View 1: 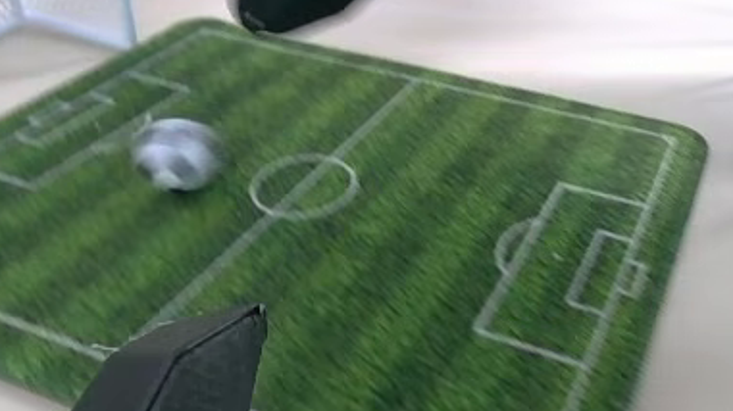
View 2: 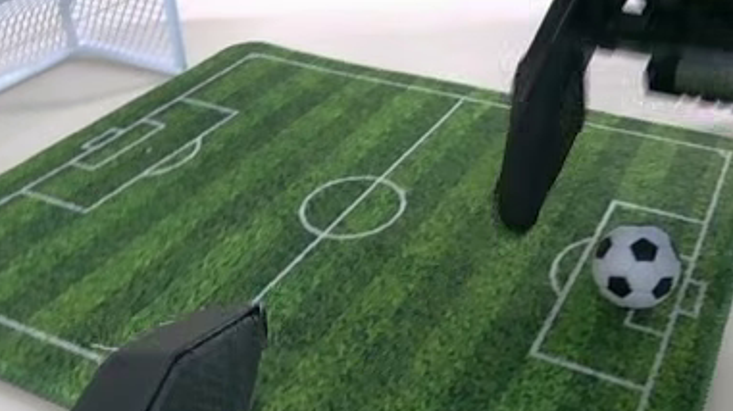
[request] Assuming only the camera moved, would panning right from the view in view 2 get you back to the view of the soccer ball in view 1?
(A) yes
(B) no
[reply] A
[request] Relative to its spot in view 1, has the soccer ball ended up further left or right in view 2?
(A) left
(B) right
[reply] B
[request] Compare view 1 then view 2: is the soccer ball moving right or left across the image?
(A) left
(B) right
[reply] B
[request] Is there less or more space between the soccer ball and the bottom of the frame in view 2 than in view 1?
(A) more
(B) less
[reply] B
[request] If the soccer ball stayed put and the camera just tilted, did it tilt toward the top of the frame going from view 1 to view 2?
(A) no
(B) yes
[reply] B
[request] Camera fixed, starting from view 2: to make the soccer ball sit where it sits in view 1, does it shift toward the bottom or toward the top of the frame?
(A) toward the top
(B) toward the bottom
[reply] A
